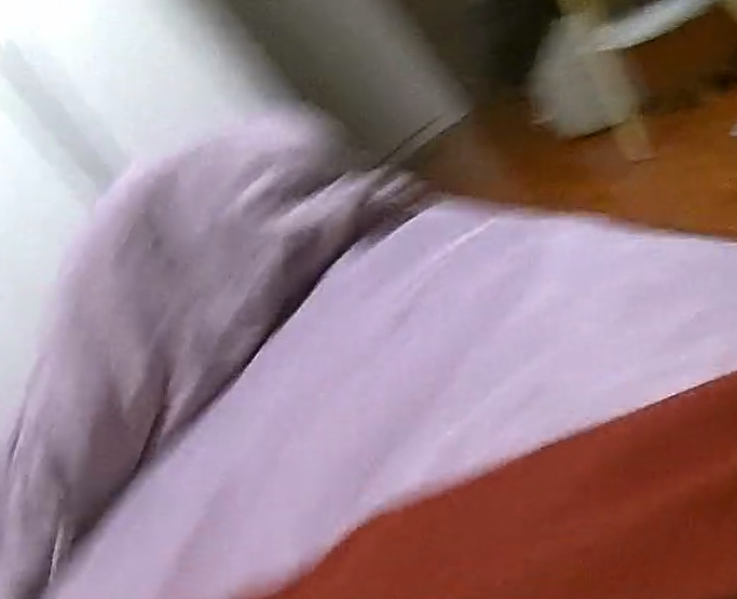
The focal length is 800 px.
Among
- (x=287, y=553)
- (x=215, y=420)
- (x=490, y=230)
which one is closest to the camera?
(x=287, y=553)

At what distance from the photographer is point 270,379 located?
719mm

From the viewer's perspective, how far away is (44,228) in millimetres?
2181

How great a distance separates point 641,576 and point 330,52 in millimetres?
3789

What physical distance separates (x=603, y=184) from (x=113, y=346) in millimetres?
1559

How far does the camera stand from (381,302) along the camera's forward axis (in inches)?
25.84

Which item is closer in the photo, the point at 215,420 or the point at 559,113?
the point at 215,420

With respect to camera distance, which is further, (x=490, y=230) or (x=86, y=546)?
(x=86, y=546)

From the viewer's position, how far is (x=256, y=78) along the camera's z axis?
90.60 inches

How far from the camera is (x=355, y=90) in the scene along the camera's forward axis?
3625 millimetres

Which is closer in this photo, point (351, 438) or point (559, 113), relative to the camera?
point (351, 438)

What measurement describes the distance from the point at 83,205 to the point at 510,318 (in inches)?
78.07

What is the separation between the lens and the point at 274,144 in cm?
84.5

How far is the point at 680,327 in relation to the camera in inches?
13.72

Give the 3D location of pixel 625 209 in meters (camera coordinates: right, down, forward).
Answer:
(0.592, -0.223, 1.824)

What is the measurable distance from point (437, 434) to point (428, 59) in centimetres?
343.1

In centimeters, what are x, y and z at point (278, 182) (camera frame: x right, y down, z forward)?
(-9.3, -11.8, 80.6)

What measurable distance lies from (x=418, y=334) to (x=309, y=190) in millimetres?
312

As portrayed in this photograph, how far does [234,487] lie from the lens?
0.589 m

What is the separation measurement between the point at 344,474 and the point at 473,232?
0.861ft

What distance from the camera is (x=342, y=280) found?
78.7cm

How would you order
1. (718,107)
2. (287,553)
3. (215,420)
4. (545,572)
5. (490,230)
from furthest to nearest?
1. (718,107)
2. (215,420)
3. (490,230)
4. (287,553)
5. (545,572)

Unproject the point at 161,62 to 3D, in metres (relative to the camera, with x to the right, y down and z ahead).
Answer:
(-0.616, -0.692, 2.207)
